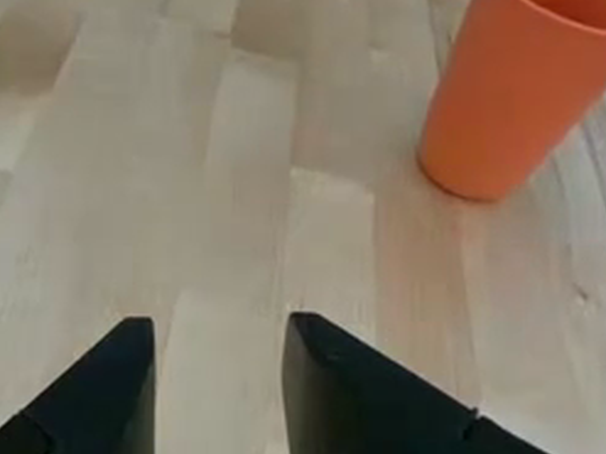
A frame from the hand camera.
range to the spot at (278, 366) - 0.357 m
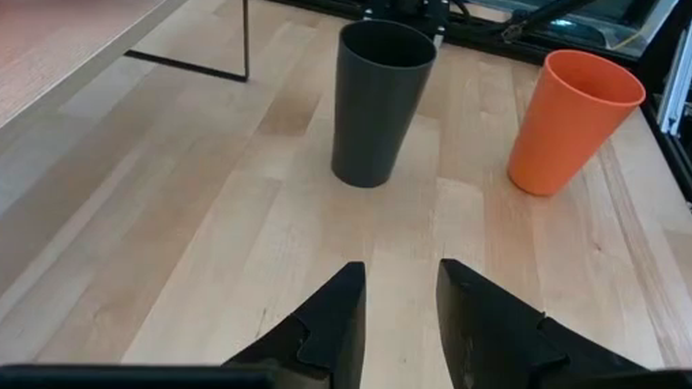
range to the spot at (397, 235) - 0.382 m
